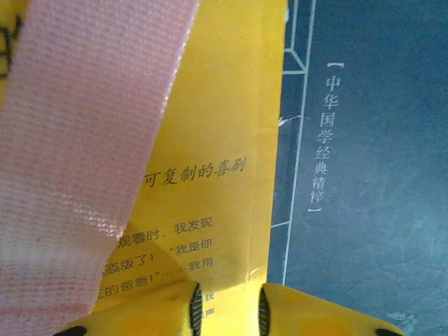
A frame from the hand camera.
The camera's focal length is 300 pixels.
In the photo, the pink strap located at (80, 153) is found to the left of the gripper.
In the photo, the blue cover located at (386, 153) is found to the right of the gripper.
